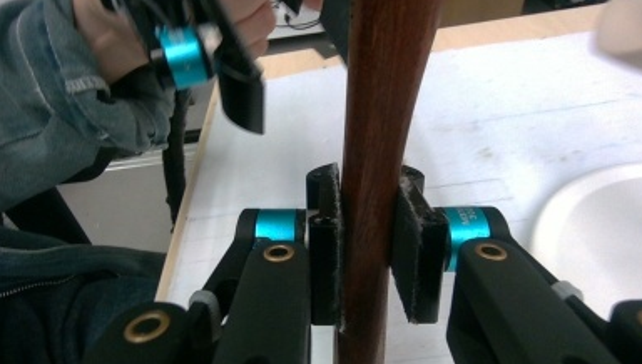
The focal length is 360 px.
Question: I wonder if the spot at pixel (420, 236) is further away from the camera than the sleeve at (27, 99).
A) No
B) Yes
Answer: A)

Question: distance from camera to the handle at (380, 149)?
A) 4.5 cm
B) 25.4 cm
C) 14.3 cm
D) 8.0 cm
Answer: D)

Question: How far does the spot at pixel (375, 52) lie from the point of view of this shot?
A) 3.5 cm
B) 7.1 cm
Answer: B)

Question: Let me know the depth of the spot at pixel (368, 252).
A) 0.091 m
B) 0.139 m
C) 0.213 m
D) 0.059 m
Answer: A)

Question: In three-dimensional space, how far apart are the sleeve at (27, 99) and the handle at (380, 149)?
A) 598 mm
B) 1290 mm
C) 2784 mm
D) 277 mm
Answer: D)

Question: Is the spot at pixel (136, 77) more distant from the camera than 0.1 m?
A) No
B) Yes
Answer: B)

